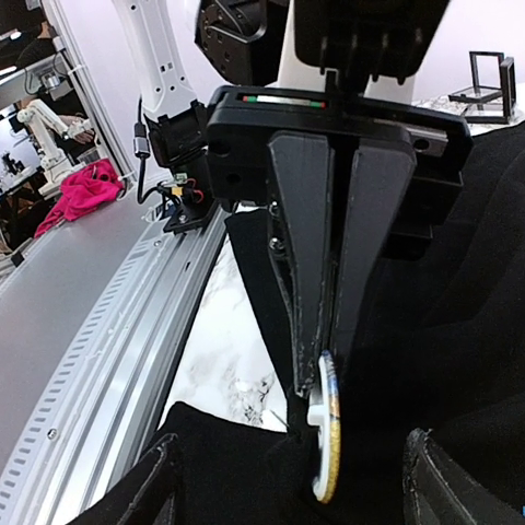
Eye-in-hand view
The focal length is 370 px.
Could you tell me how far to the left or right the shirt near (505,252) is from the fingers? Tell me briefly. 144 mm right, approximately.
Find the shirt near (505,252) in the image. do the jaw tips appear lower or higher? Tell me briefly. In the image, the jaw tips appear lower than the shirt near (505,252).
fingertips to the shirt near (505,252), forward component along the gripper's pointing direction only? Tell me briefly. Around 139 mm forward.
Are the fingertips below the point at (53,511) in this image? No.
